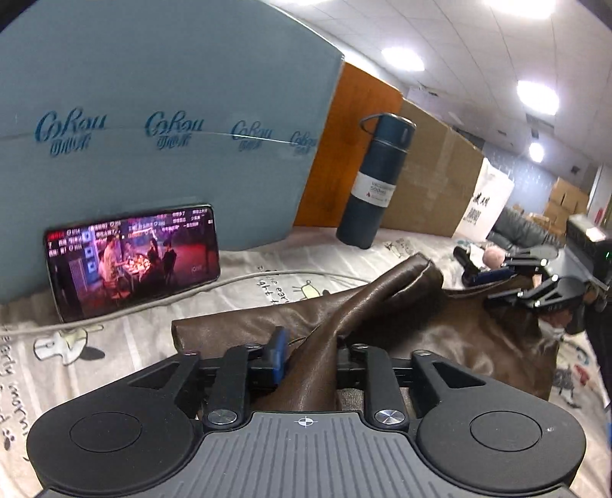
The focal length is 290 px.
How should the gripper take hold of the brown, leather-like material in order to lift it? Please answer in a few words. Pinch a raised fold gently.
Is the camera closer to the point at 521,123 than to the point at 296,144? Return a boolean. false
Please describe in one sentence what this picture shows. A gripper holds a fold of shiny brown material above a printed sheet, with a phone playing a video, a dark blue flask and a blue panel behind it, and another gripper device at the right.
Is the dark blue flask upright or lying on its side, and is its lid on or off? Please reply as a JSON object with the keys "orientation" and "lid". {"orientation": "upright", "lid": "on"}
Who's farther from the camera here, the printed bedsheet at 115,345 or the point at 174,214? the point at 174,214
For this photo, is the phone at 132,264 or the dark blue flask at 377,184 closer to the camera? the phone
